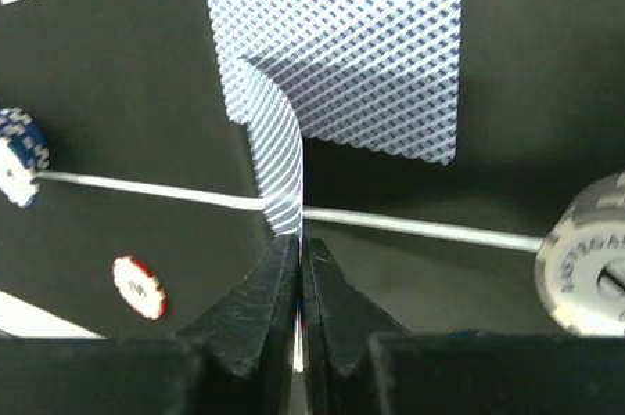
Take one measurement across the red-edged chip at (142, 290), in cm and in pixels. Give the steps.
True size: about 4.0 cm
Edge pixels: (117, 259), (162, 315)
Size in the image = sqrt((162 - 117)^2 + (315 - 259)^2) = 72 px
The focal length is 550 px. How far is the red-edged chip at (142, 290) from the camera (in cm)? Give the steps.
Distance = focal length * true size / size in the image = 550 * 4.0 / 72 = 30.6 cm
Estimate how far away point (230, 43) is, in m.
0.187
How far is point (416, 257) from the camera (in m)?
0.182
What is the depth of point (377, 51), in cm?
15.6
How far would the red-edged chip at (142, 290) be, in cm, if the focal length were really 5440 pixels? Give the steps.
Distance = focal length * true size / size in the image = 5440 * 4.0 / 72 = 302.2 cm
